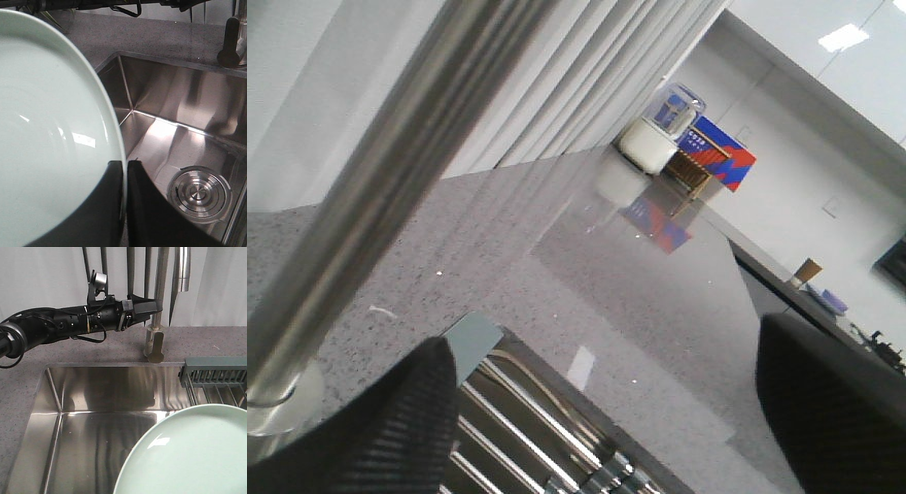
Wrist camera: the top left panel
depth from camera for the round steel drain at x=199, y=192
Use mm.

It's roughly 569 millimetres from the lens.

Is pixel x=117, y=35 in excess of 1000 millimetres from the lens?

no

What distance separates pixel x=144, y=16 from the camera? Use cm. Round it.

It's 76 centimetres away.

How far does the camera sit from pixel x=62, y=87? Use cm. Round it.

Maybe 15 centimetres.

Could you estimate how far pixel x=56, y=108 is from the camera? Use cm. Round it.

15 centimetres, roughly.

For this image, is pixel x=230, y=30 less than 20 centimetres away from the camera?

no

